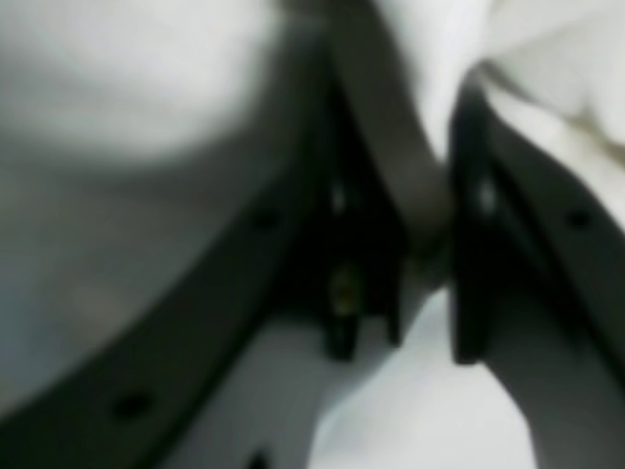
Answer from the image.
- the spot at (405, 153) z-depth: 9 centimetres
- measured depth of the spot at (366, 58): 10 centimetres
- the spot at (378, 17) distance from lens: 10 centimetres
